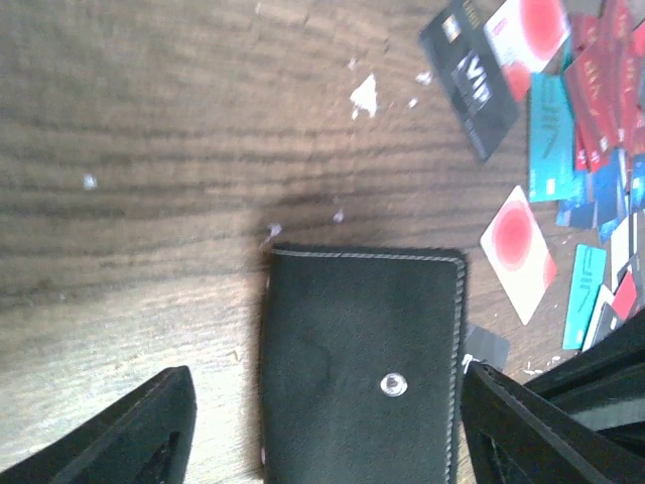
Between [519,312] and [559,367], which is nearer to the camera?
[559,367]

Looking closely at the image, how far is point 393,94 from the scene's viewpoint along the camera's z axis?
195 millimetres

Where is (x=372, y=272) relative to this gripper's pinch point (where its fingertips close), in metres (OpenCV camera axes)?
(0.015, -0.025, 0.039)

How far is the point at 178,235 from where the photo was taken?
144 mm

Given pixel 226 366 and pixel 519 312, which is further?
pixel 519 312

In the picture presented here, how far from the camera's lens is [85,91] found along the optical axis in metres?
0.124

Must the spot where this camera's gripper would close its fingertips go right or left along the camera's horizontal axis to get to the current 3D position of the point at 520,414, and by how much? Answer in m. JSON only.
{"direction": "right", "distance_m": 0.033}

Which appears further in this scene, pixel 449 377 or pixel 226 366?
pixel 226 366

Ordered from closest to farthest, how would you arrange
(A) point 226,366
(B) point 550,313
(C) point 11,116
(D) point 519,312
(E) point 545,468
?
(E) point 545,468
(C) point 11,116
(A) point 226,366
(D) point 519,312
(B) point 550,313

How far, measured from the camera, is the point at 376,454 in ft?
0.448

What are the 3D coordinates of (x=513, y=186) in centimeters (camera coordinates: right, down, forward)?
(12.3, -3.9, 25.9)

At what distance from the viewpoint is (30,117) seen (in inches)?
4.61

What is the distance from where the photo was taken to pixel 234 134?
15.2 cm

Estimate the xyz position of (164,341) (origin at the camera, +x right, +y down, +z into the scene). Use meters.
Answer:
(-0.059, 0.035, 0.144)

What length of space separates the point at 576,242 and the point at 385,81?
0.737 ft

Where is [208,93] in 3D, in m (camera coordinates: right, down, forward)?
(-0.044, -0.056, 0.145)

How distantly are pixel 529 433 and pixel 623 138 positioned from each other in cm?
37.6

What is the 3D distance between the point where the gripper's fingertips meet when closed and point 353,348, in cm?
4.3

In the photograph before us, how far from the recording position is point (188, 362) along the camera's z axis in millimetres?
149

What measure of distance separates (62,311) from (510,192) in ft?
0.819

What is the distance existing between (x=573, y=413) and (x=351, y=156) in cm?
13.0

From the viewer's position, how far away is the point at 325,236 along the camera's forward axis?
17.9 cm

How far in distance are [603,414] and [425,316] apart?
60 millimetres

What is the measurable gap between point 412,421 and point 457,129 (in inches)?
6.35

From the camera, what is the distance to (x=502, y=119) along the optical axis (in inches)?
9.70

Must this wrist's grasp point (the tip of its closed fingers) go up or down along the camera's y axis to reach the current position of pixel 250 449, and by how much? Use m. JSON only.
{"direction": "down", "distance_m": 0.052}

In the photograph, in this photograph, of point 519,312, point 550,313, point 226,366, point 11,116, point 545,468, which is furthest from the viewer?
point 550,313
